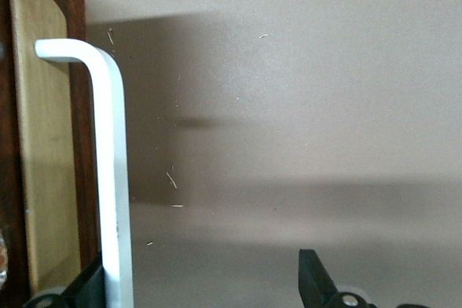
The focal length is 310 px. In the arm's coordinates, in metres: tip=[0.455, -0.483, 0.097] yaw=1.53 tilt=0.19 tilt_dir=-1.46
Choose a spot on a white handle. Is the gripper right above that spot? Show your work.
White handle: at (54, 49)
Going straight down, the gripper lands at: (239, 198)
Error right in the image ≈ -0.053 m
Error up in the image ≈ 0.106 m
Image right, in the arm's axes = (cos(yaw), sin(yaw)) = (cos(1.53), sin(1.53)) = (0.041, 0.999)
Image up, in the arm's axes = (-sin(yaw), cos(yaw)) = (-0.999, 0.041)
Move = error right · image right + error up · image up = -0.053 · (0.041, 0.999) + 0.106 · (-0.999, 0.041) = (-0.108, -0.049) m
Goal = tip + move = (0.455, -0.483) + (-0.108, -0.049) = (0.347, -0.532) m
Length of the move = √((-0.108)² + (-0.049)²) = 0.119 m
Lined up (within 0.02 m)? 0.119 ≥ 0.02, so no
